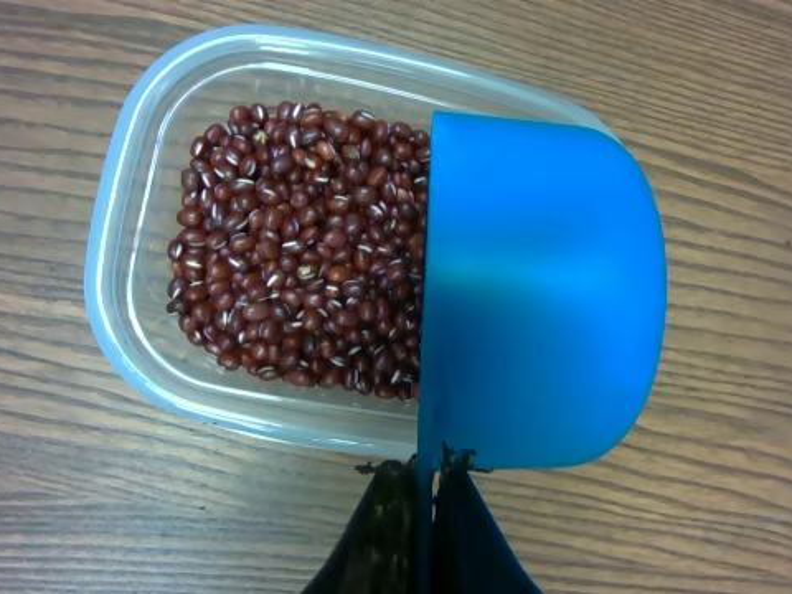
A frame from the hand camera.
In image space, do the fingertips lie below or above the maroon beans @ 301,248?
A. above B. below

B

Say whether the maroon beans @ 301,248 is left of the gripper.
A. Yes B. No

A

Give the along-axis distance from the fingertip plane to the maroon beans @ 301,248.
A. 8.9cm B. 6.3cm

A

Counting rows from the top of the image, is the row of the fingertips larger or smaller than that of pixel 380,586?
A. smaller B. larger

A

